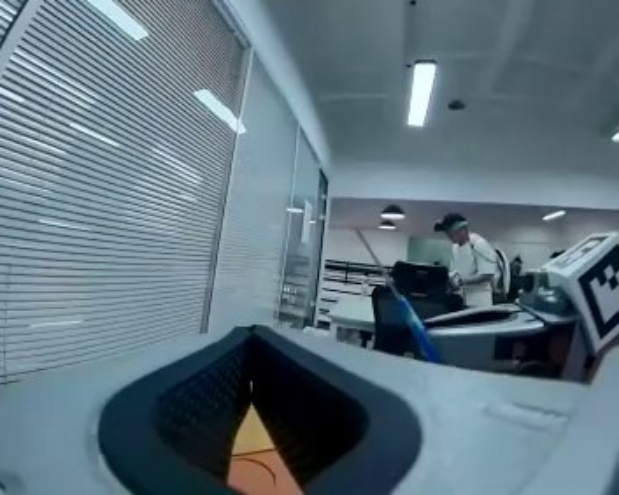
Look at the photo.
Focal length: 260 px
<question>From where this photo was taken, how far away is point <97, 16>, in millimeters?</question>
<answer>446 mm</answer>
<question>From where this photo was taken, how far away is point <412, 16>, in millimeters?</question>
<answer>2226 mm</answer>
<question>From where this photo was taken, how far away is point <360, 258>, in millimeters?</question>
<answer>6558 mm</answer>
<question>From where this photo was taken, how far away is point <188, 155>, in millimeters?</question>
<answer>1009 mm</answer>
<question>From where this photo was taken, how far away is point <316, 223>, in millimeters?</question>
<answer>3848 mm</answer>
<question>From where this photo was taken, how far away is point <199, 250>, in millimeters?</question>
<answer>1185 mm</answer>
